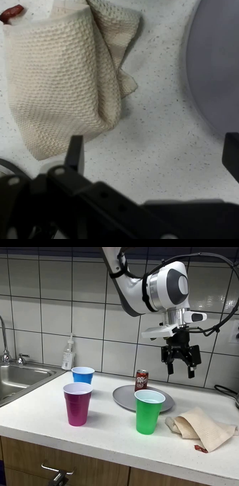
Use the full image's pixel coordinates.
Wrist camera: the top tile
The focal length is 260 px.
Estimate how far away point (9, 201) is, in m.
0.093
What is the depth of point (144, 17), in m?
0.277
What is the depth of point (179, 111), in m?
0.325
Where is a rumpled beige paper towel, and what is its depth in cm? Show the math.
Location: (56, 79)
Edges: (52, 6), (104, 132)
Size in the image = sqrt((104 - 52)^2 + (132 - 6)^2) = 136 px
Actual size ≈ 14.2 cm
Depth = focal length * actual size / size in the image = 260 * 14.2 / 136 = 27.1 cm
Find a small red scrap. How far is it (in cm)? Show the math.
Location: (11, 13)
Edges: (2, 21), (20, 5)
Size in the image = sqrt((20 - 2)^2 + (21 - 5)^2) = 24 px
Actual size ≈ 2.8 cm
Depth = focal length * actual size / size in the image = 260 * 2.8 / 24 = 30.3 cm
